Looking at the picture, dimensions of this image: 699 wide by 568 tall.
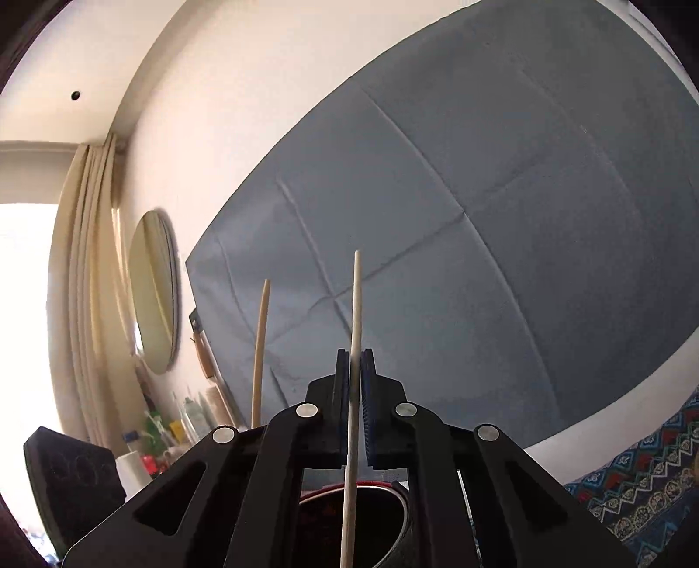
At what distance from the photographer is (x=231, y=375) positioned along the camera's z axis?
1.758 feet

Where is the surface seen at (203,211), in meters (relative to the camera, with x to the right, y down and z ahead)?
(-0.351, -0.191, 0.565)

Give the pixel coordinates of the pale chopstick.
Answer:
(355,315)

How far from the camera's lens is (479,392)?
282mm

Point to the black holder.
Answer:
(380, 521)

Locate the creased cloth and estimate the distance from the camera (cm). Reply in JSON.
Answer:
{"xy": [457, 226], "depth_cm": 28.8}

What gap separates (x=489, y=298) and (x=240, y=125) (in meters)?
0.597

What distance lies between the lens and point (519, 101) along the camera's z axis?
0.745 ft

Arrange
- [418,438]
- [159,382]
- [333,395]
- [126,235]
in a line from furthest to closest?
[126,235] → [159,382] → [333,395] → [418,438]

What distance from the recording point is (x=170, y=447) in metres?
0.642

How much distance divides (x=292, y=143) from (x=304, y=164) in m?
0.060

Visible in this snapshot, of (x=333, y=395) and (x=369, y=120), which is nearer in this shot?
(x=333, y=395)

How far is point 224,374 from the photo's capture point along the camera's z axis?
552 millimetres

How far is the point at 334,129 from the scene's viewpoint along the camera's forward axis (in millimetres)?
367

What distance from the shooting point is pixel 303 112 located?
0.398 m

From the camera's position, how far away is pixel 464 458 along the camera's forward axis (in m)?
0.064

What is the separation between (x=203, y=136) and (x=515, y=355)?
0.839 m

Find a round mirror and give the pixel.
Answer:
(154, 292)

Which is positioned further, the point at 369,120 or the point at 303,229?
the point at 303,229

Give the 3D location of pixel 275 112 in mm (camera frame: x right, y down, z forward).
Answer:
(-145, -351, 434)

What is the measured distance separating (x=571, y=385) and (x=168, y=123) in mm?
1366
